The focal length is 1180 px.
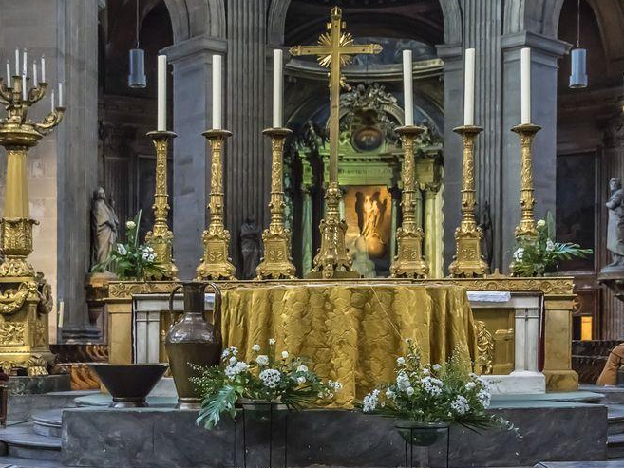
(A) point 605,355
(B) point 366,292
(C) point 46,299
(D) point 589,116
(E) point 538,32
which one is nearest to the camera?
(B) point 366,292

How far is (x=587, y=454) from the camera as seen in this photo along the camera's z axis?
740 centimetres

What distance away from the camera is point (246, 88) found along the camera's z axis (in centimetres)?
2248

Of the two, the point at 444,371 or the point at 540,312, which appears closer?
the point at 444,371

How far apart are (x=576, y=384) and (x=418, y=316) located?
10.7 feet

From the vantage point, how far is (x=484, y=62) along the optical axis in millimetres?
22199

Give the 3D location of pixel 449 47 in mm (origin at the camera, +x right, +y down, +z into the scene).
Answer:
(2688, -3634, 22926)

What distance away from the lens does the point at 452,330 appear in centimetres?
782

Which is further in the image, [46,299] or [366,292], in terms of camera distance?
[46,299]

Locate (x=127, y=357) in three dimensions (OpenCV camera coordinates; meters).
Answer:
(-1.62, 1.08, 10.40)

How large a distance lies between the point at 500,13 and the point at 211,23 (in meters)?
5.47

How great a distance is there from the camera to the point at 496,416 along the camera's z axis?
6.86 metres

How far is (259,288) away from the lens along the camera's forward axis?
25.5 feet

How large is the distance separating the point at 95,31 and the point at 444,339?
12.0 meters

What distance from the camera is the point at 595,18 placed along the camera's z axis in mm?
28479

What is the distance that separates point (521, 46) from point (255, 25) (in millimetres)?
5105

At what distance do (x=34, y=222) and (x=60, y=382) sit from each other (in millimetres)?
1604

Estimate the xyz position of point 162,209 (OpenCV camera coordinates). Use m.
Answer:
(-1.35, -0.22, 10.69)

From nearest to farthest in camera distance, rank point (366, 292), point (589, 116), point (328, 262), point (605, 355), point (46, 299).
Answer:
1. point (366, 292)
2. point (328, 262)
3. point (46, 299)
4. point (605, 355)
5. point (589, 116)

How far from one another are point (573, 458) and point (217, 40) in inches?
631

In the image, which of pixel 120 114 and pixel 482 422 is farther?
pixel 120 114

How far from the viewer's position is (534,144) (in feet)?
71.6

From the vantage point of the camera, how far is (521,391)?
9.59 meters
